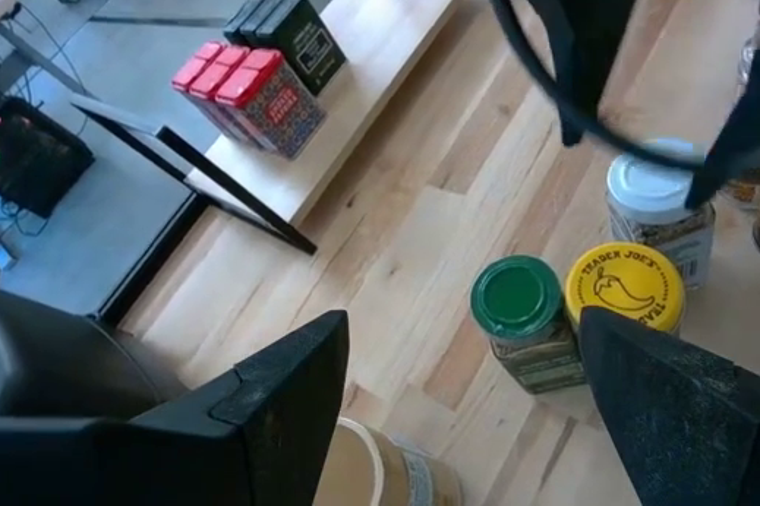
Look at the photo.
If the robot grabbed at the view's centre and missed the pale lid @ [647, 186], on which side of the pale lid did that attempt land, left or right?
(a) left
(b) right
(a) left
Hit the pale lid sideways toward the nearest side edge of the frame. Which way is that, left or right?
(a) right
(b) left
(a) right
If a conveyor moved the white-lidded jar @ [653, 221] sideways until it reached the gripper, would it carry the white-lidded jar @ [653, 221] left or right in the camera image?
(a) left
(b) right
(a) left
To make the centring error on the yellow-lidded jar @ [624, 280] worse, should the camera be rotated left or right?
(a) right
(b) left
(b) left
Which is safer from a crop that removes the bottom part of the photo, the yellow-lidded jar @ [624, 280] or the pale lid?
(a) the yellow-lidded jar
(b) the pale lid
(b) the pale lid
